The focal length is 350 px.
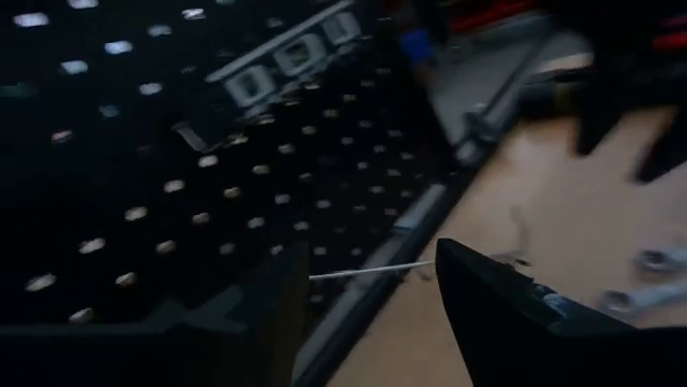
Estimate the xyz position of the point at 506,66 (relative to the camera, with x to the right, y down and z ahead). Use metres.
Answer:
(1.343, -1.093, 2.891)

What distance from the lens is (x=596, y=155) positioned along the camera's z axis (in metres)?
0.383

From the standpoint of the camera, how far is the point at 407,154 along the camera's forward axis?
41.6 cm

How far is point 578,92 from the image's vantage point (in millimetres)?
448

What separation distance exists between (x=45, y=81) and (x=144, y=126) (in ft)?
0.190

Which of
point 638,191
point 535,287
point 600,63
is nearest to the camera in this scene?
point 535,287

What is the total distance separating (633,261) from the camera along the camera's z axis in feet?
0.883

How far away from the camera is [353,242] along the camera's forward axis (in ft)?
1.189

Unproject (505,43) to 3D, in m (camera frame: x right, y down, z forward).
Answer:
(1.540, -1.480, 3.333)

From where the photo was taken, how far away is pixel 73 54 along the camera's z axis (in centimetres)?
22.3

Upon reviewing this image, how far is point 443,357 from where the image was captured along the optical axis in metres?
0.284

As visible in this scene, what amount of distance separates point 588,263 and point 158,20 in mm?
390

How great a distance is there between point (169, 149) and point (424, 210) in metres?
0.290

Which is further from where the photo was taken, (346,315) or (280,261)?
(346,315)

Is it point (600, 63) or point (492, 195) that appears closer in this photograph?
point (600, 63)

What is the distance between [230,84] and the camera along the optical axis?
260 mm

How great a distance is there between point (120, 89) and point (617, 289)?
38.9cm

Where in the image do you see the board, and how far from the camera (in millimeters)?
(160, 160), 253 millimeters
